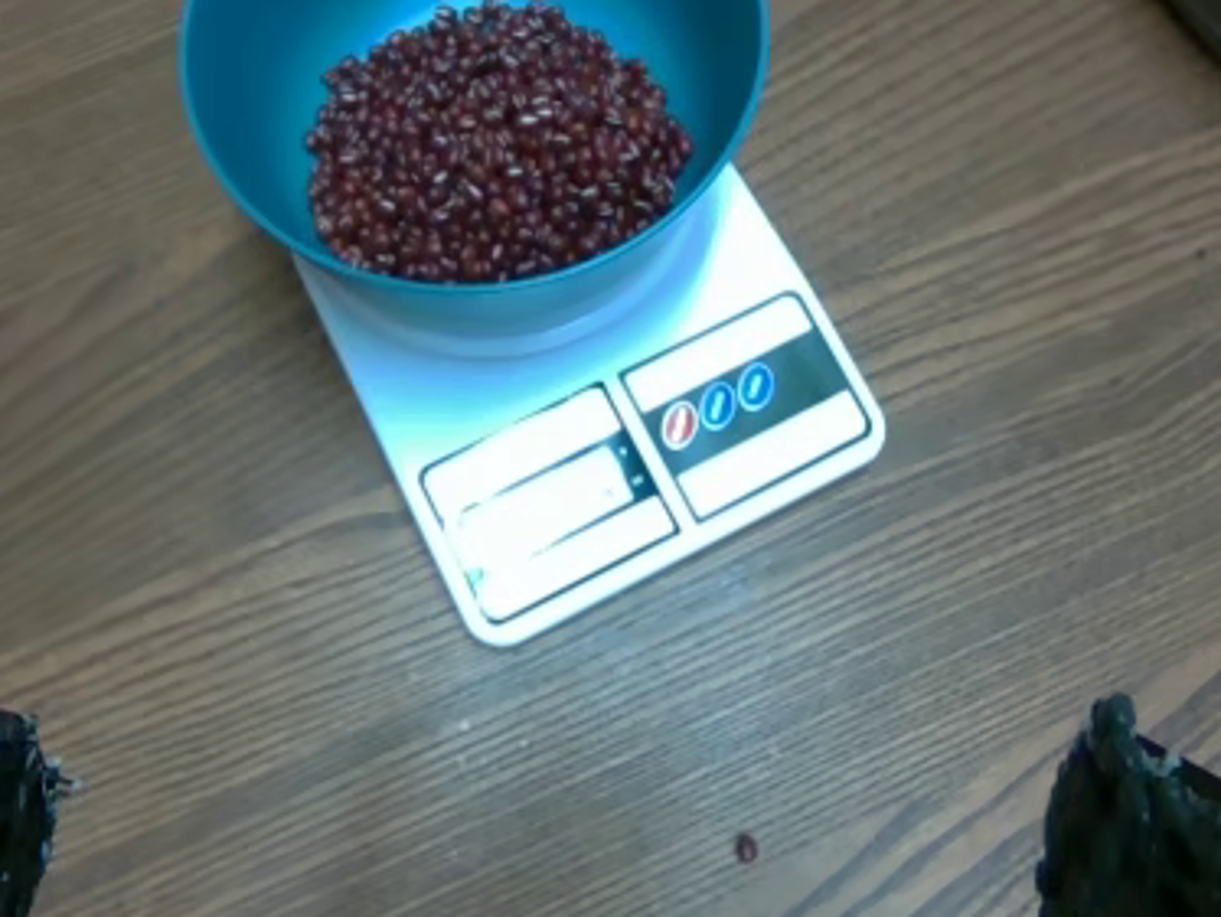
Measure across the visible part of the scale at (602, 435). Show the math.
Real span ~ 15.2 cm
Edge pixels: (389, 462), (792, 261)
Span in pixels = sqrt((792 - 389)**2 + (462 - 261)**2) = 450 px
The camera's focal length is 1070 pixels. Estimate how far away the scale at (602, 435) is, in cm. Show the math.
Distance = focal length * real span / span in pixels = 1070 * 15.2 / 450 = 36.1 cm
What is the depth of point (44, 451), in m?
0.371
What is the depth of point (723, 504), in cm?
34.4
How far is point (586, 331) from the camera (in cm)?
34.7
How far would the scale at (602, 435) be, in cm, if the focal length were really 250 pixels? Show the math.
Distance = focal length * real span / span in pixels = 250 * 15.2 / 450 = 8.4 cm
